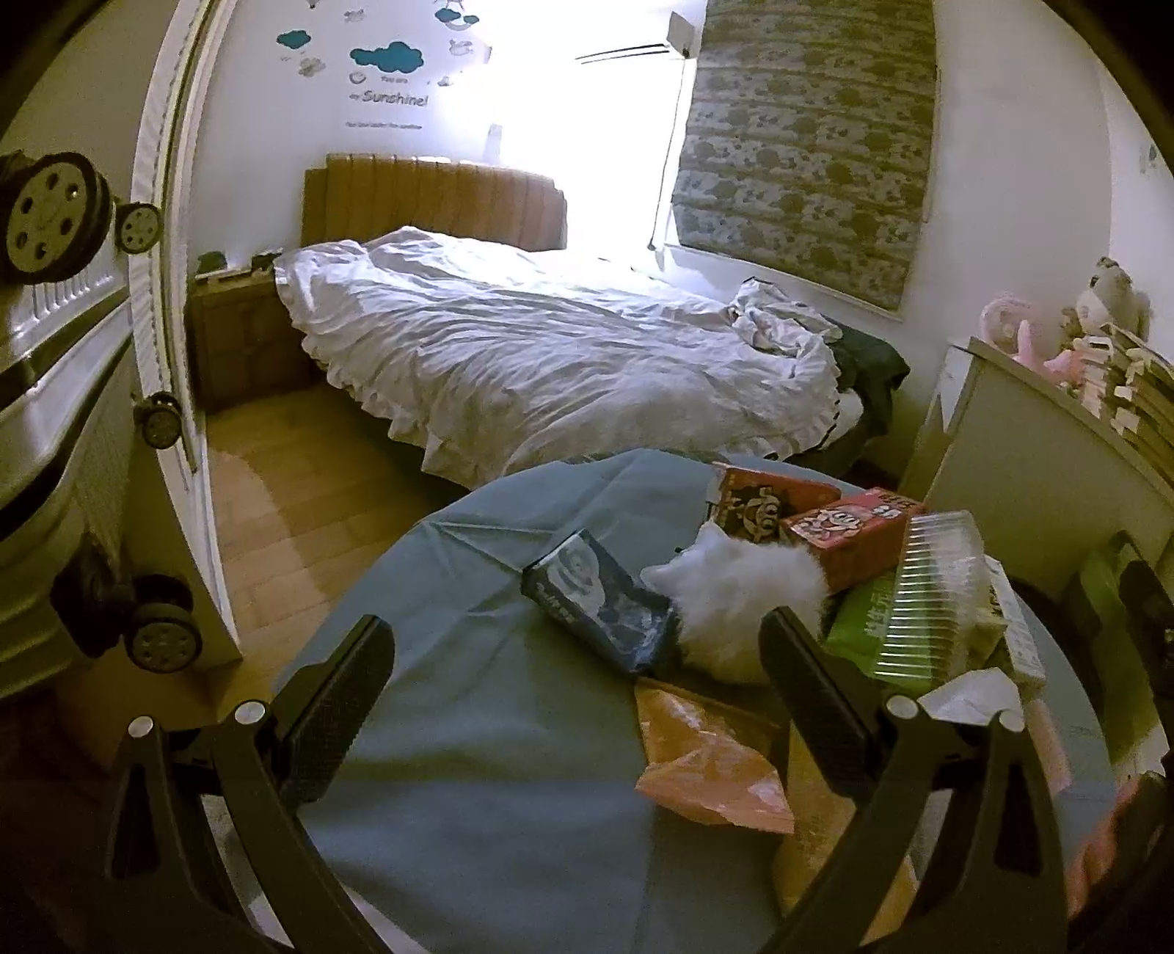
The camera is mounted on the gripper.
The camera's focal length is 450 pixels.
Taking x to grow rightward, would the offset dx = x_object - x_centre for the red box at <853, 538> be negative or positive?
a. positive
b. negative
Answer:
a
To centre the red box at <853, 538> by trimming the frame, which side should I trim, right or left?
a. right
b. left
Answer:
b
